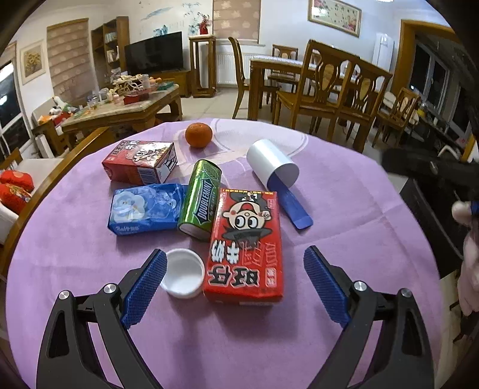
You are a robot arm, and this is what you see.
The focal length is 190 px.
Measured from the camera, the closer of the lint roller and the white cap is the white cap.
Measured from the camera, the closer of the green Doublemint can and the small red carton is the green Doublemint can.
Measured from the camera, the closer of the blue tissue pack and the large red snack box is the large red snack box.
Measured from the camera, the closer of the purple table at column 344, row 185 and the coffee table at column 125, row 111 is the purple table.
A grasp on the orange requires a jaw opening of about 1.5 inches.
The distance from the camera to the orange is 9.3 inches.
